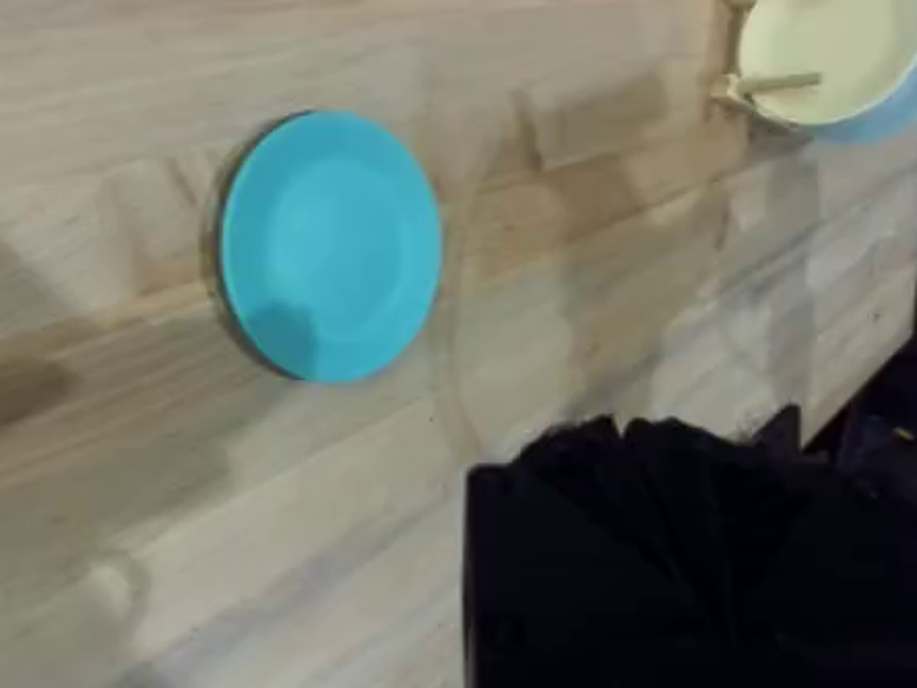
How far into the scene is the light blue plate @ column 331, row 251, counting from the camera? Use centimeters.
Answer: 32.4 cm
